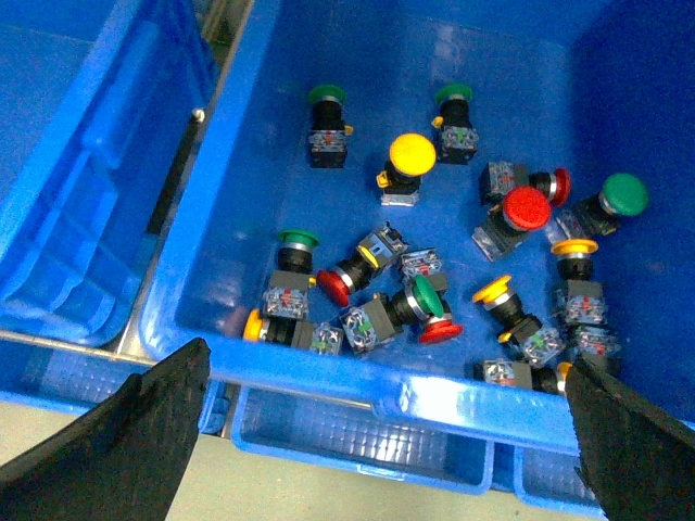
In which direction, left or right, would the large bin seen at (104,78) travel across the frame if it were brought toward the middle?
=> right
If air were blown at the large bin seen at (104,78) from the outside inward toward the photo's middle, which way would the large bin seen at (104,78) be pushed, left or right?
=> right
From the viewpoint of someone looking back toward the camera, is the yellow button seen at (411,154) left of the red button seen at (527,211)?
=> no
